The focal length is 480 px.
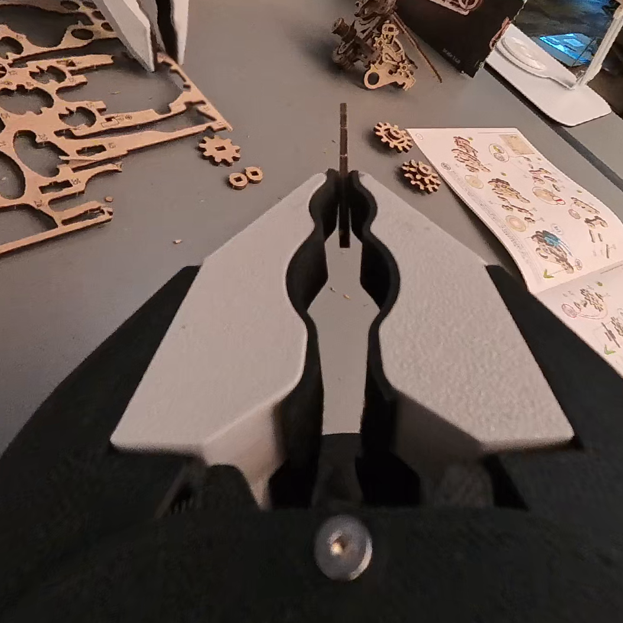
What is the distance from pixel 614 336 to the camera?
0.941ft

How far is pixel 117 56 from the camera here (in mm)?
267

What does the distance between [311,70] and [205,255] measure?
0.654 ft

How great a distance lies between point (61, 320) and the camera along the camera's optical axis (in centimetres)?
18.7

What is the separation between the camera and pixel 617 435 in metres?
0.066

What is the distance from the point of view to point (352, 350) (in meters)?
0.223

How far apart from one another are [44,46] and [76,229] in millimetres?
133

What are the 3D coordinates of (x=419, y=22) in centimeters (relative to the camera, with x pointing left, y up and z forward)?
(-11.1, 29.9, 43.2)

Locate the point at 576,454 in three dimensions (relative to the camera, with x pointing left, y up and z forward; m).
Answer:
(-0.035, -0.018, 0.065)

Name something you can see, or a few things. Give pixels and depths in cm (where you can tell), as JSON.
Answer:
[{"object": "table", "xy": [29, 415]}, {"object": "model", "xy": [372, 41], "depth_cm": 32.0}, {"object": "booklet", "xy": [581, 292], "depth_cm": 29.7}]

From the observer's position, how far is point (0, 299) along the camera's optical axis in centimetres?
18.3

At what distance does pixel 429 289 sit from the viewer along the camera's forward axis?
89 mm

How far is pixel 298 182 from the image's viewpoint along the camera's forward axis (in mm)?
267

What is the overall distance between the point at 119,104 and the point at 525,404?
257mm
